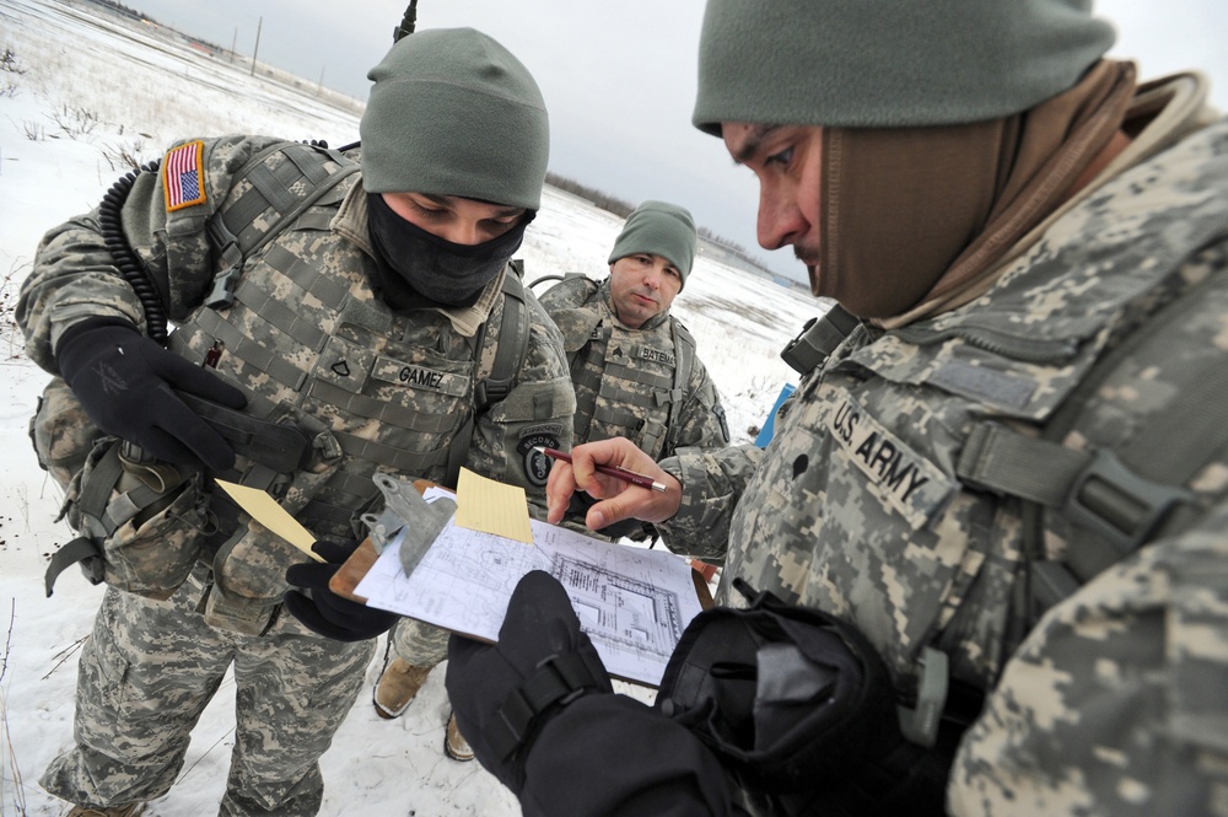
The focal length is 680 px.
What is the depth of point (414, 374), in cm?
74.4
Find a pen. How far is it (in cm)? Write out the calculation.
Position in the image: (609, 471)
Edges: (533, 447), (664, 488)
Size in the image = sqrt((664 - 533)**2 + (488 - 447)**2) = 137 px
Real size ~ 13.4 cm
Distance = focal length * real size / size in the image = 680 * 13.4 / 137 = 66.5 cm
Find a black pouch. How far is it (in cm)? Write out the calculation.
Position in the image: (781, 694)
Edges: (673, 655), (901, 738)
Size in the image = sqrt((901 - 673)**2 + (738 - 655)**2) = 243 px
Real size ~ 13.2 cm
Distance = focal length * real size / size in the image = 680 * 13.2 / 243 = 36.9 cm
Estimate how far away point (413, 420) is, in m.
0.759
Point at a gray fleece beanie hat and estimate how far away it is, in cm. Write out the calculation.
Position in the image: (454, 122)
Edges: (369, 78), (545, 161)
Size in the image = sqrt((545 - 369)**2 + (161 - 78)**2) = 195 px
Real size ~ 20.5 cm
Distance = focal length * real size / size in the image = 680 * 20.5 / 195 = 71.5 cm
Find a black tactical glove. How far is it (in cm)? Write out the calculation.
Position in the image: (521, 676)
Edges: (481, 764), (563, 590)
Size in the image = sqrt((563 - 481)**2 + (764 - 590)**2) = 192 px
Real size ~ 12.6 cm
Distance = focal length * real size / size in the image = 680 * 12.6 / 192 = 44.6 cm
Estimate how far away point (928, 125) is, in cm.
41.2
